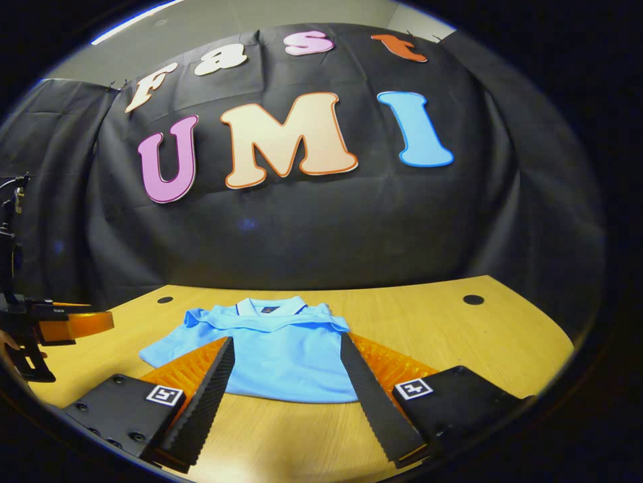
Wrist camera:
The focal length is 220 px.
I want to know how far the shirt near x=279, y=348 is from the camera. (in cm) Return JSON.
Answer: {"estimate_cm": 32}
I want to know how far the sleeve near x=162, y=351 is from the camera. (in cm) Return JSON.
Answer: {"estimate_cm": 26}
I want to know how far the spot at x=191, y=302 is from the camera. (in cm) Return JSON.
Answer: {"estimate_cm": 50}
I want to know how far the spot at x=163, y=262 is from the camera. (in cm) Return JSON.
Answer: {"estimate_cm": 59}
